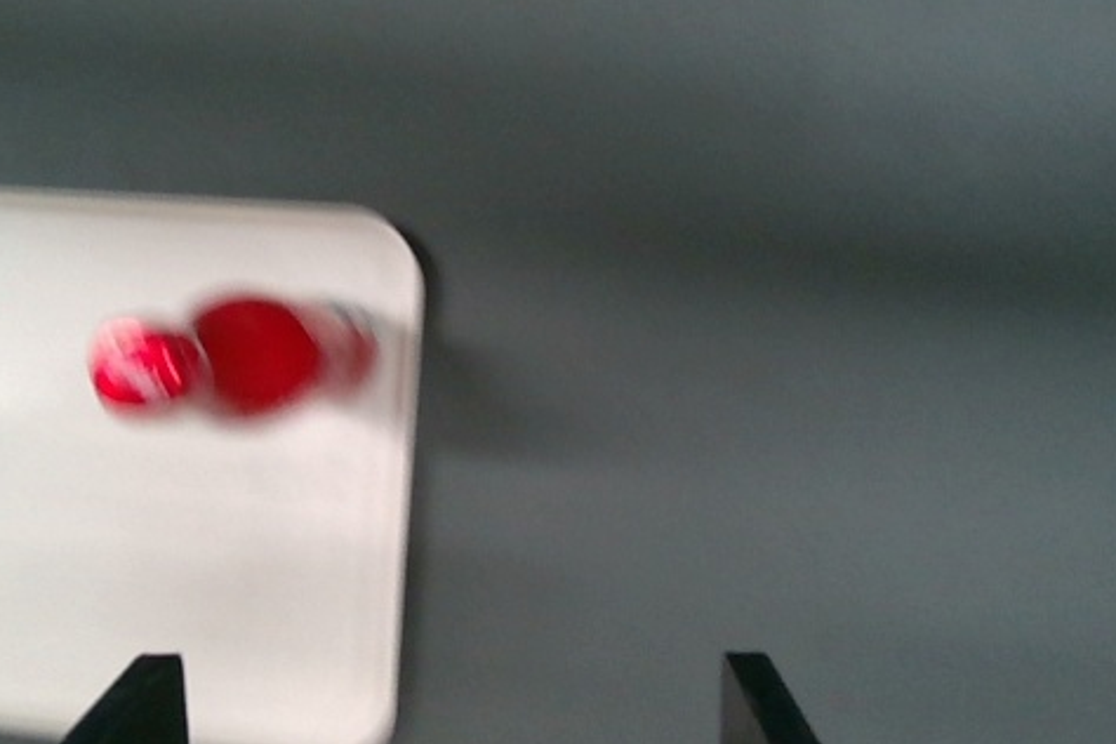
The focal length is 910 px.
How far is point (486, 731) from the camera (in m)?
0.45
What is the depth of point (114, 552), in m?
0.46
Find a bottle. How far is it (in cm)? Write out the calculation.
Pixel: (236, 361)
Edge pixels: (233, 297), (233, 413)
Apparent size = 413 − 297 = 116 px
Actual size ≈ 4.2 cm
Depth = focal length × actual size ÷ apparent size = 910 × 4.2 ÷ 116 = 32.9 cm
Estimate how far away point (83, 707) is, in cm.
46.2
